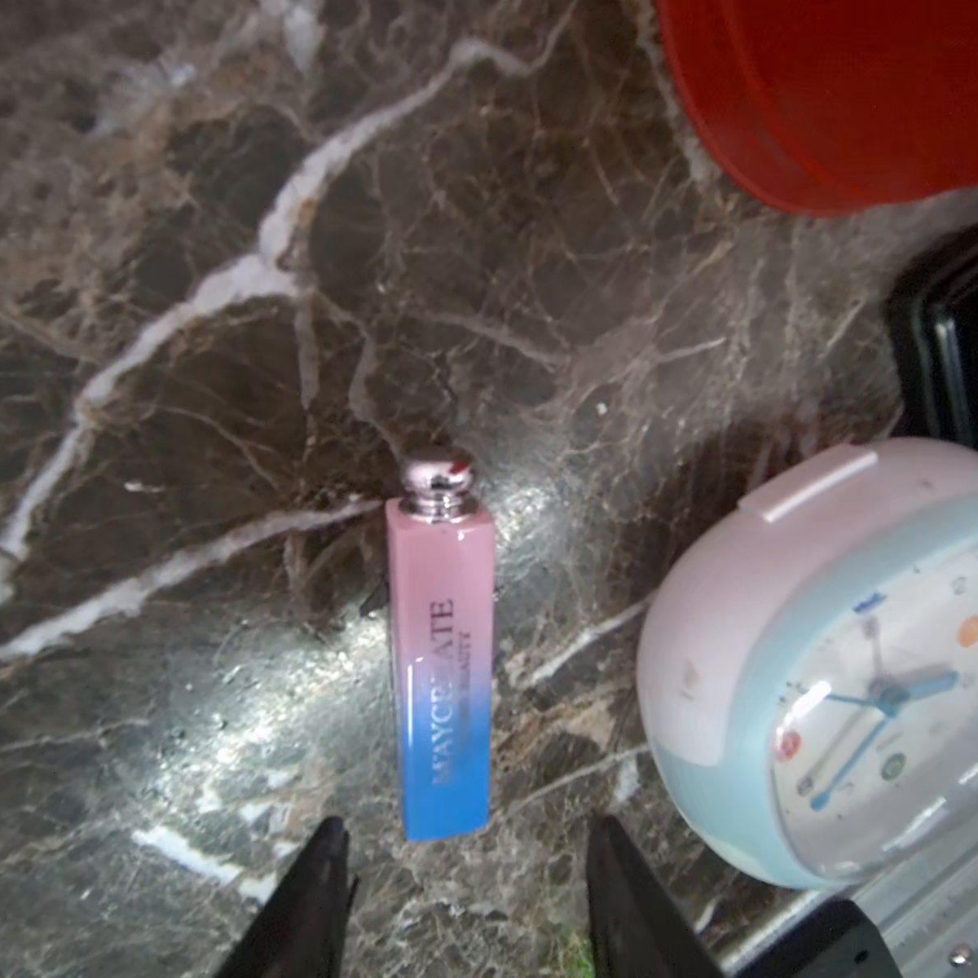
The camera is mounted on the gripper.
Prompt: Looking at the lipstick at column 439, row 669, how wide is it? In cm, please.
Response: Close to 2.0 centimeters.

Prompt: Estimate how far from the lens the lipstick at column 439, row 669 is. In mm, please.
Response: It's roughly 111 millimeters from the lens.

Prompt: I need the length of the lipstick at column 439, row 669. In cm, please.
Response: 8.0 centimeters end to end.

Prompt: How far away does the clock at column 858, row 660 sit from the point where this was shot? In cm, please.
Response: Maybe 12.6 centimeters.

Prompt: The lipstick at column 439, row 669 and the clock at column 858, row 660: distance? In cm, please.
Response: About 9.7 centimeters.

